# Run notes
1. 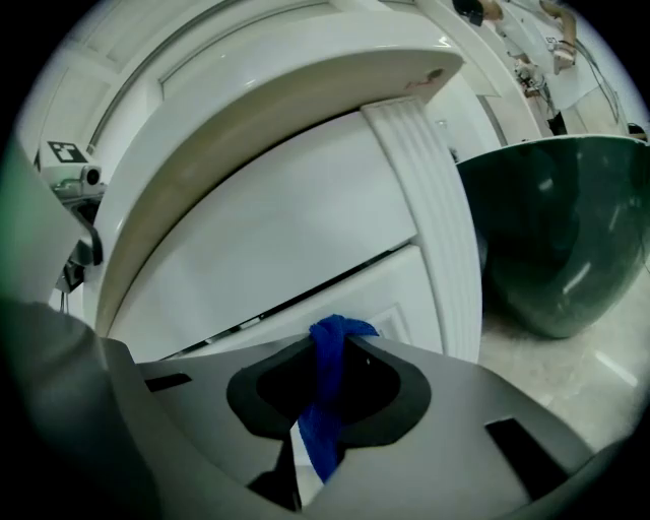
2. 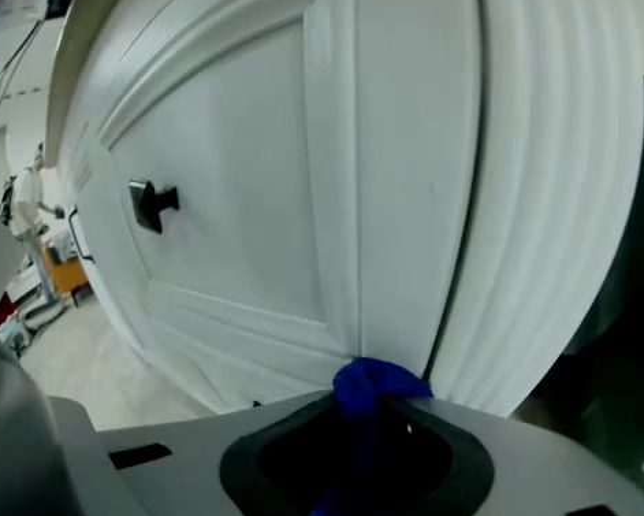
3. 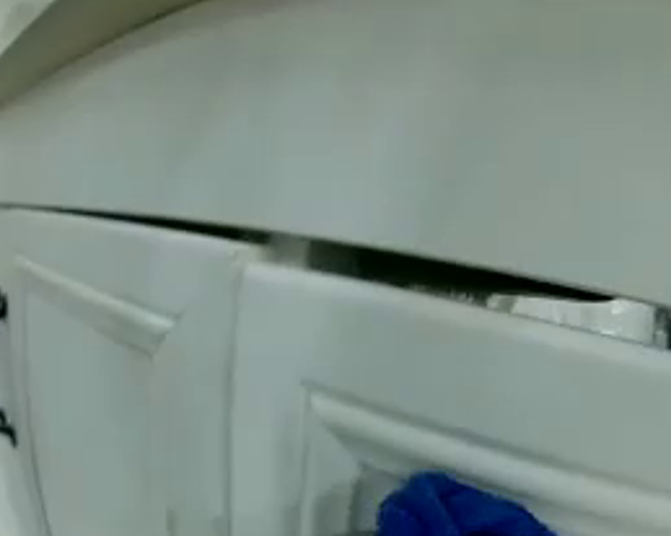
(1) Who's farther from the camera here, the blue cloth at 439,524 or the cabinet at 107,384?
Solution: I'd go with the cabinet.
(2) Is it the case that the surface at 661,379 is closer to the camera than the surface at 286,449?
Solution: Yes.
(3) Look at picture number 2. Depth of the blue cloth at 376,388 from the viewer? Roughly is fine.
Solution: The blue cloth at 376,388 sits about 8 cm away.
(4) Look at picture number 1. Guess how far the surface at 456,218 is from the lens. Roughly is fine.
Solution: Depth: 9 cm.
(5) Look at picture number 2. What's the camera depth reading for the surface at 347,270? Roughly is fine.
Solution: Around 7 cm.
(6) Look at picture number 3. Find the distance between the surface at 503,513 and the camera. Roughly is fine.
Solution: 8 cm from the camera.
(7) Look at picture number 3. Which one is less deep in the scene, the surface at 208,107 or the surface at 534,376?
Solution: The surface at 534,376, it seems.
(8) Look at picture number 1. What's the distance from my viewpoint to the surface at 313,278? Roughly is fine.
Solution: The depth is 10 cm.
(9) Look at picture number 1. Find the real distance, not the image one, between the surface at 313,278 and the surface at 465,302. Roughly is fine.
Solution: They're about 13 cm apart.
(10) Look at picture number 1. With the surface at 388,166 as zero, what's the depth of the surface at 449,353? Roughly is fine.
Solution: About 4 cm.
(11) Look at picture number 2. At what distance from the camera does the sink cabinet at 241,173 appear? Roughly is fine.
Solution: Depth: 8 cm.
